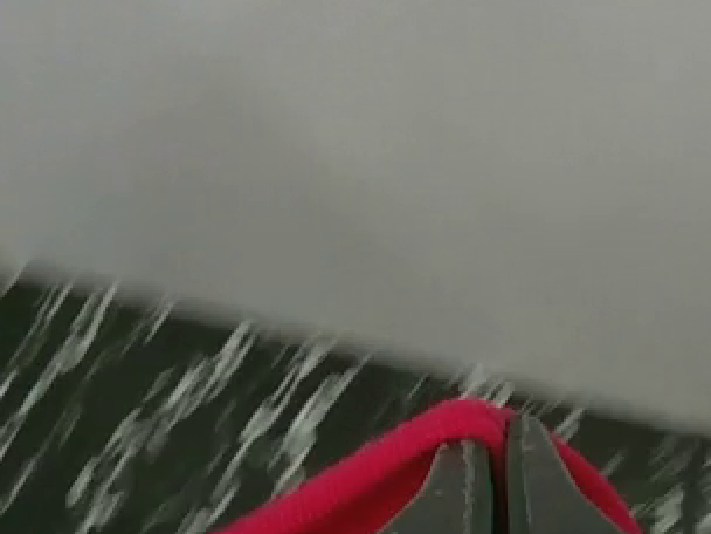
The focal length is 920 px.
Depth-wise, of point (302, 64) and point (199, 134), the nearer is point (302, 64).
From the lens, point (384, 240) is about 709mm away.
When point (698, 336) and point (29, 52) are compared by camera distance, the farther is point (29, 52).
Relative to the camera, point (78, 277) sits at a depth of 980mm.
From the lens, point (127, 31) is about 662mm away.
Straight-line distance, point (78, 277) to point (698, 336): 626mm.
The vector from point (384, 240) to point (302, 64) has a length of 159mm.
